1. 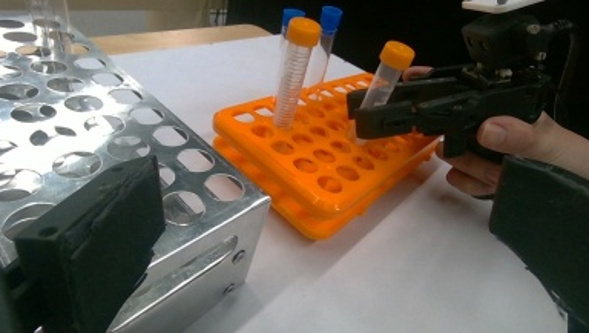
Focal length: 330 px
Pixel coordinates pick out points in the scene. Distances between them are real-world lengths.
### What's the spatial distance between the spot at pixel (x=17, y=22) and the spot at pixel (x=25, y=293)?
10.6 inches

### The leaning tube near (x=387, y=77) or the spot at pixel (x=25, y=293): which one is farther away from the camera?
the leaning tube near (x=387, y=77)

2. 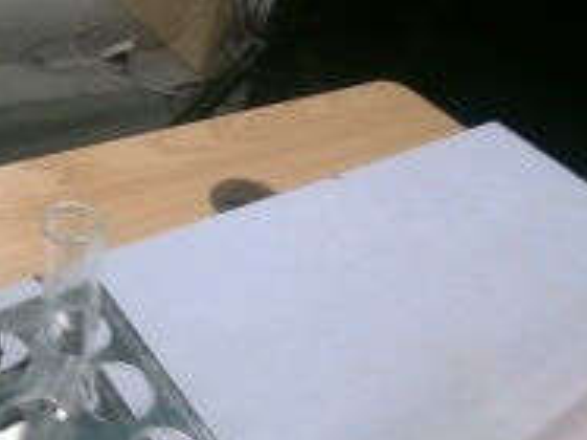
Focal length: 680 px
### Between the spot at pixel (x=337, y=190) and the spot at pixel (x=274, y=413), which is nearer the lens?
the spot at pixel (x=274, y=413)

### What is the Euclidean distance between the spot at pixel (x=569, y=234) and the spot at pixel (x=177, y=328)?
11.2 inches

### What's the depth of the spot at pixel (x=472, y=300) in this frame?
14.7 inches

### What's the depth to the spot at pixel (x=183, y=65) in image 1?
16.2 inches

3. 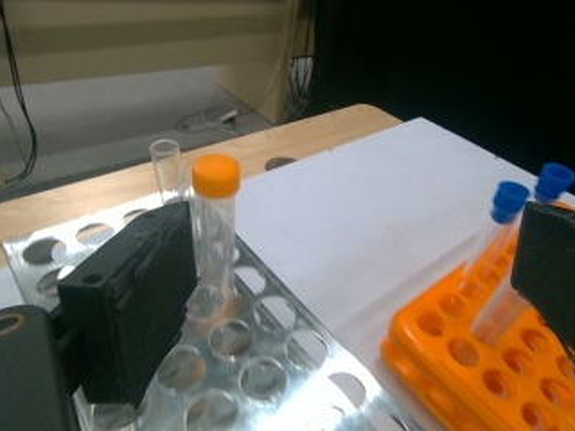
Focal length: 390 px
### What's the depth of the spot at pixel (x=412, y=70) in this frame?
49.3 inches

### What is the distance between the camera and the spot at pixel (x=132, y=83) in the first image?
8.3 inches

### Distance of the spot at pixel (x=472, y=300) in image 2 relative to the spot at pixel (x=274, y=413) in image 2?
5.7 inches

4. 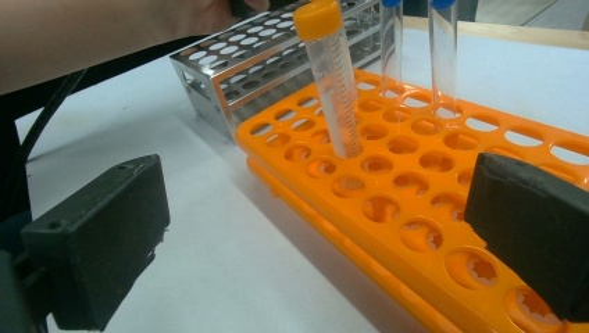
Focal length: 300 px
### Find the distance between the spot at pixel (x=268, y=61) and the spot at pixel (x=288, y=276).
8.2 inches

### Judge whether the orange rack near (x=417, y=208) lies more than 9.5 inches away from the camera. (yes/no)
no

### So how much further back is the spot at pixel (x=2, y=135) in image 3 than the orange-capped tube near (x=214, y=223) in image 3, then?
46.7 inches

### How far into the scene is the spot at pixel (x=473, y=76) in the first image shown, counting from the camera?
10.2 inches

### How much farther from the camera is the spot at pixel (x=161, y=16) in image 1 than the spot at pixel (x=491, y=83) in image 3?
22.1 inches

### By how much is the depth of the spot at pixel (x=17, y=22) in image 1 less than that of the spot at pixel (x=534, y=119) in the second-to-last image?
29.9 inches

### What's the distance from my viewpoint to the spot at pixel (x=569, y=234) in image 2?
18.0 inches

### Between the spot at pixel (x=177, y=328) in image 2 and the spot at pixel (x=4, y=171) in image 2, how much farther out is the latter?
3.0 inches

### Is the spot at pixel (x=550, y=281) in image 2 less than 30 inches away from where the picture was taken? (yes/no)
yes

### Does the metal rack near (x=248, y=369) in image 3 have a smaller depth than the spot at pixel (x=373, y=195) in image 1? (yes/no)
yes

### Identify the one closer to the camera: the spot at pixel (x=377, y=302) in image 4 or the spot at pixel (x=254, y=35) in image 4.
the spot at pixel (x=377, y=302) in image 4

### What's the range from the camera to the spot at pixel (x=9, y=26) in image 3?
45.6 inches

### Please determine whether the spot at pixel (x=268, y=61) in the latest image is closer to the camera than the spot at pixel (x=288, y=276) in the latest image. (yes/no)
no

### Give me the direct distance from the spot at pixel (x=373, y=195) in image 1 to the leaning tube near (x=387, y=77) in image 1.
3.6 inches

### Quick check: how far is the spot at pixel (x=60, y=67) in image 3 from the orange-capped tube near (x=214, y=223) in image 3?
54.9 inches

